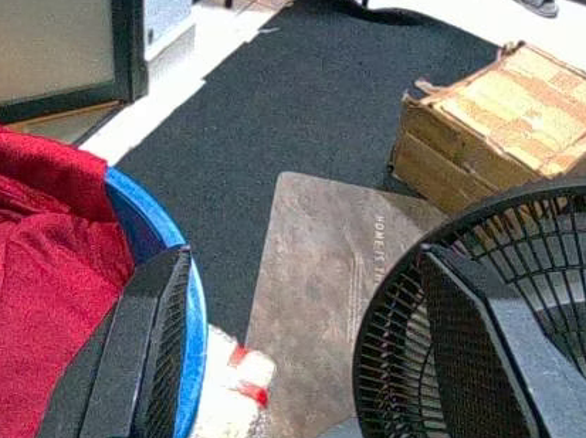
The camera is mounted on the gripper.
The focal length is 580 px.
Quick one: depth of pixel (477, 78) in cm? Answer in JSON. -> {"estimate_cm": 117.1}
Camera-to-pixel (61, 425) range in cm? Answer in JSON. -> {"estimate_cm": 7.0}
distance from camera to pixel (310, 169) in cm? Answer in JSON. -> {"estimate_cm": 121.5}
Tell me the distance from the viewpoint to pixel (10, 170). (Unit: cm) Answer in JSON. -> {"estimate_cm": 38.7}
Pixel (172, 304) — depth in cm? Answer in JSON. -> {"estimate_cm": 9.4}
Of pixel (575, 244) and pixel (363, 387), which sits deeper in the scene? Answer in JSON. -> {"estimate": "pixel (363, 387)"}
Estimate the distance that separates pixel (310, 169) and pixel (172, 304). (Unit: cm) Answer in JSON. -> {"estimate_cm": 112.9}
